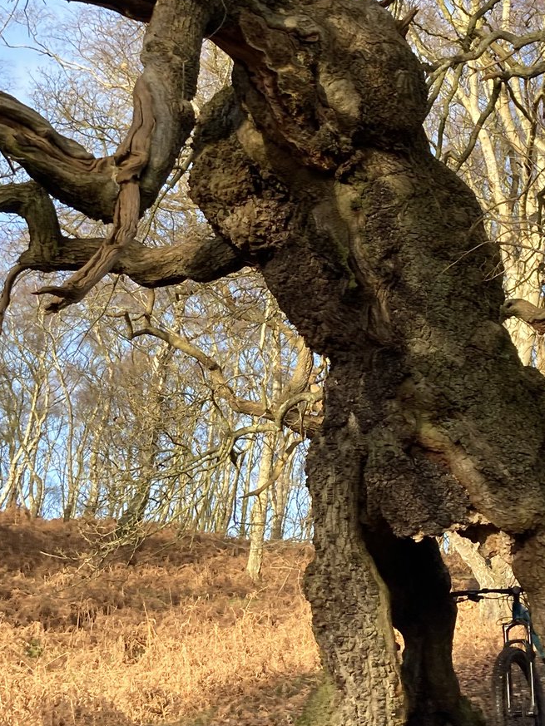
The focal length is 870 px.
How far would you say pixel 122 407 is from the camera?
1432cm

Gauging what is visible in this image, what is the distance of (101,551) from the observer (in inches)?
399

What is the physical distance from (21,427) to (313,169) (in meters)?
26.5

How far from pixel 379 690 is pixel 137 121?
3238 mm

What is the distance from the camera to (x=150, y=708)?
7.52 m

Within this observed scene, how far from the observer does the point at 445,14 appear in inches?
466

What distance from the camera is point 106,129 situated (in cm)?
1255

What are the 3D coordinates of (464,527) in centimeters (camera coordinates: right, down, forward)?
(104, 90, 479)

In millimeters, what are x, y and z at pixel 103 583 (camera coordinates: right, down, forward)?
(-2707, 3529, 13973)

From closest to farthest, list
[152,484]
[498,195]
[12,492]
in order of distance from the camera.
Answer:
[152,484] < [498,195] < [12,492]

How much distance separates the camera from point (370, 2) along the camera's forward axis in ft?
16.7

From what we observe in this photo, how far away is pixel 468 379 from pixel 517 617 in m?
2.19

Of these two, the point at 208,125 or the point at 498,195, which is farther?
the point at 498,195

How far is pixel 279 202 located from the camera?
528cm

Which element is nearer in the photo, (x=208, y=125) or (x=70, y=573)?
(x=208, y=125)

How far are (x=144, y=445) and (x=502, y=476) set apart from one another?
6542 millimetres

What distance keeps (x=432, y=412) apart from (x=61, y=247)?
2253 mm

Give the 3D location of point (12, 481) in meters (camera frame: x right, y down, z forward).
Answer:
(-7.89, 3.59, 26.36)

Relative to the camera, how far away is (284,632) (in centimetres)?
1041

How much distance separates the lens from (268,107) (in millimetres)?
4999

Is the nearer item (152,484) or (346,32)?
(346,32)

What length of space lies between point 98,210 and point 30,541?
41.6ft

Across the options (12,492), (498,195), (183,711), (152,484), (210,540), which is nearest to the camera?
(183,711)
